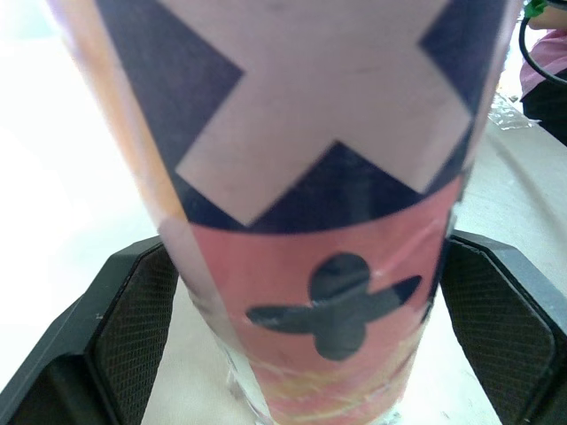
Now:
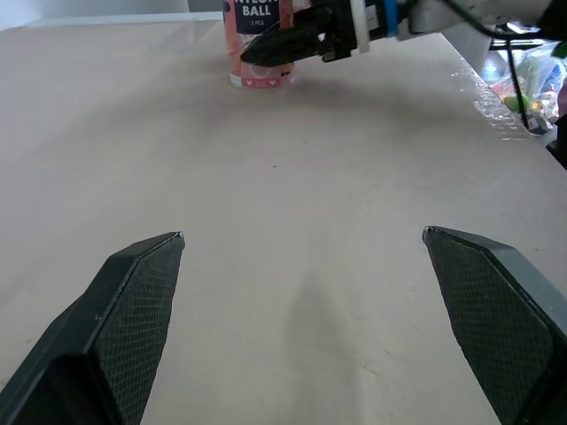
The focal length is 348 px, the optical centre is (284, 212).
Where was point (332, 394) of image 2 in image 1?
out of view
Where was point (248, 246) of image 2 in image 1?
hidden
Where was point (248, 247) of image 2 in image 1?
hidden
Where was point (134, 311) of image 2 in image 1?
on the gripper
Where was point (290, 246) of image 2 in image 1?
hidden
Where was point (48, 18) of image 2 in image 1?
out of view
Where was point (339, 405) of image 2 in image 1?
out of view
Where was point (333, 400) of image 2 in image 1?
out of view
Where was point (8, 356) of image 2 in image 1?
out of view
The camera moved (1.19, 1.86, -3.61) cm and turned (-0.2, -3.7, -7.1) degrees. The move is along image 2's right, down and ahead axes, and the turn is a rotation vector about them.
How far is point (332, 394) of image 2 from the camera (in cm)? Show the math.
In image 1: out of view, so can't triangulate
Estimated depth ≈ 11.9 cm
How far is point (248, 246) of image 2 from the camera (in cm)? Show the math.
In image 1: hidden, so can't triangulate
Estimated depth ≈ 17.7 cm
